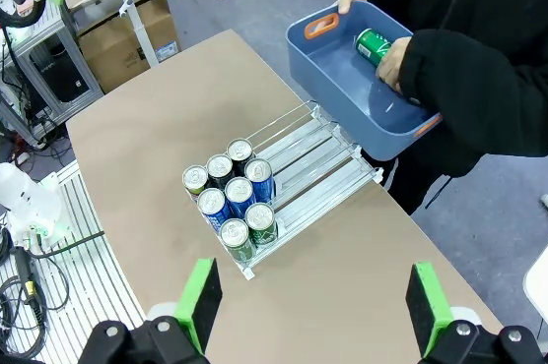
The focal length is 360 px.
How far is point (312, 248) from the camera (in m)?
0.735
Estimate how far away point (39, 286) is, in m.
0.770
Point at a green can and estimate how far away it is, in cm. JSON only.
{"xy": [373, 46], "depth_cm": 64.7}
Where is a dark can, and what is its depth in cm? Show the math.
Position in the image: (213, 206)
Edge pixels: (205, 215), (226, 200)
Span in the image = √((226 − 205)² + (215 − 200)²) = 26 px
Real span ≈ 4.7 cm
Depth = focal length × real span / span in the image = 360 × 4.7 / 26 = 65.1 cm
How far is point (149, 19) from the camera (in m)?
1.800
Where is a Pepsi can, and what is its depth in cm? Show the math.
Position in the image: (239, 191)
Edge pixels: (234, 178), (246, 209)
Span in the image = √((246 − 234)² + (209 − 178)²) = 33 px
Real span ≈ 6.2 cm
Depth = focal length × real span / span in the image = 360 × 6.2 / 33 = 67.6 cm
